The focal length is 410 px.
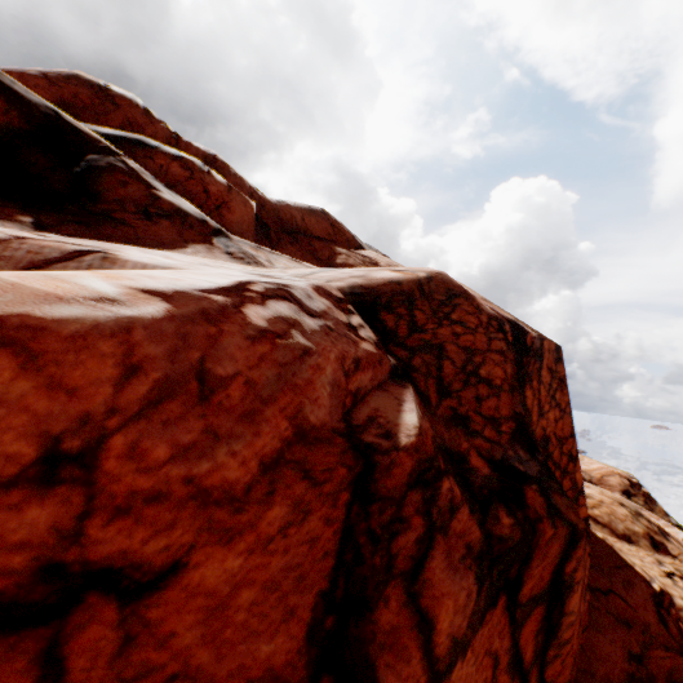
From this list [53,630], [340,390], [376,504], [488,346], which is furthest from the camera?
[488,346]

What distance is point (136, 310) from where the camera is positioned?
330cm

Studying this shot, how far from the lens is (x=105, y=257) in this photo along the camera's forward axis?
737 centimetres

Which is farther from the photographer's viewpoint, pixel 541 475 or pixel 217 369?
pixel 541 475

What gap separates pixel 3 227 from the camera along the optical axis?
8.02m

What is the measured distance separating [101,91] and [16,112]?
325 inches

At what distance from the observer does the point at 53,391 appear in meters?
2.94

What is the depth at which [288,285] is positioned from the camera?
20.8ft

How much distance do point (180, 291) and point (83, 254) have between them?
4255 mm

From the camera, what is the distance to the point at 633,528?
14016 mm

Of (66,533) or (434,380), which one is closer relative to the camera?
(66,533)

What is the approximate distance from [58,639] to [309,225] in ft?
73.5

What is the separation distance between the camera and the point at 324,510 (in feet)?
14.7

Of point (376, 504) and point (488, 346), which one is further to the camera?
point (488, 346)

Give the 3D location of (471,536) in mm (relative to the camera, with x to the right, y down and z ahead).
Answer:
(1698, 2502, 5426)

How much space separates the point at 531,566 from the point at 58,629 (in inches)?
229

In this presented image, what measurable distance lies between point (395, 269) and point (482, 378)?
3.63 metres

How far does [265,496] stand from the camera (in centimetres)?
418

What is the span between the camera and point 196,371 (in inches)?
145

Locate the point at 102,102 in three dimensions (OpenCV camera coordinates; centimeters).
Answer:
(-955, -962, 1642)

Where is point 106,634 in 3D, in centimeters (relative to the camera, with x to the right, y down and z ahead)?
(-183, 228, 343)

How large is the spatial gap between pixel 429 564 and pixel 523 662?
3.13m

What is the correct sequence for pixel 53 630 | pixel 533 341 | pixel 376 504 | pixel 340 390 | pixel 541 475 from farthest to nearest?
1. pixel 533 341
2. pixel 541 475
3. pixel 340 390
4. pixel 376 504
5. pixel 53 630
